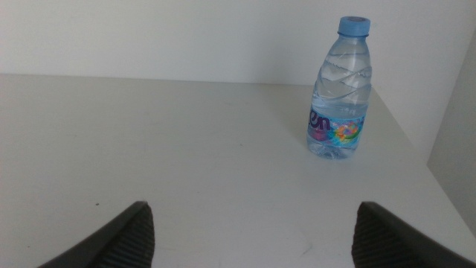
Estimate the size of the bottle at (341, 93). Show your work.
Real size ≈ 17.0 cm
Opposite edges: (329, 158), (356, 17)
Size in pixels = √((356 − 329)² + (158 − 17)²) = 144 px
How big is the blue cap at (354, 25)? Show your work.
Real size ≈ 3.0 cm
Opposite edges: (340, 23), (369, 29)
Size in pixels = √((369 − 340)² + (29 − 23)²) = 30 px
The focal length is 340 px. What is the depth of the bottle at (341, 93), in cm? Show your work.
Distance from the camera = focal length × real size ÷ size in pixels = 340 × 17.0 ÷ 144 = 40.1 cm
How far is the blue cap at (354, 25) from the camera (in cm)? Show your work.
Distance from the camera = focal length × real size ÷ size in pixels = 340 × 3.0 ÷ 30 = 34.0 cm
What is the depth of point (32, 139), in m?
0.46
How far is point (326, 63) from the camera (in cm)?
38.5
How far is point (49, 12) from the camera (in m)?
0.59
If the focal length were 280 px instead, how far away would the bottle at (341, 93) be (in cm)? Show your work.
Distance from the camera = focal length × real size ÷ size in pixels = 280 × 17.0 ÷ 144 = 33.1 cm
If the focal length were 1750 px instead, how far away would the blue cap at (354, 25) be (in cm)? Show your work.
Distance from the camera = focal length × real size ÷ size in pixels = 1750 × 3.0 ÷ 30 = 175.0 cm
